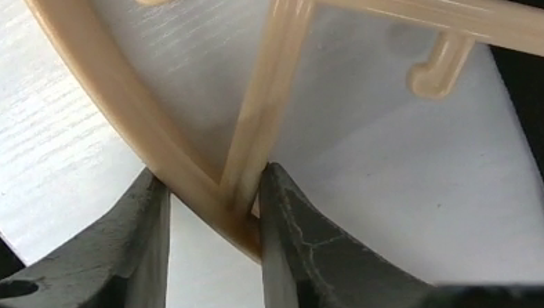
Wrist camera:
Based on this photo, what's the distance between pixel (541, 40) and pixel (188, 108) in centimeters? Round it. 8 cm
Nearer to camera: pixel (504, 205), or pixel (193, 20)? Pixel (193, 20)
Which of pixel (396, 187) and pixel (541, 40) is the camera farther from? Pixel (396, 187)
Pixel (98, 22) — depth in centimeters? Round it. 13 cm
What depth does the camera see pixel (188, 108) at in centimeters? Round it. 14 cm
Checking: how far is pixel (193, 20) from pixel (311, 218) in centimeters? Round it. 6 cm
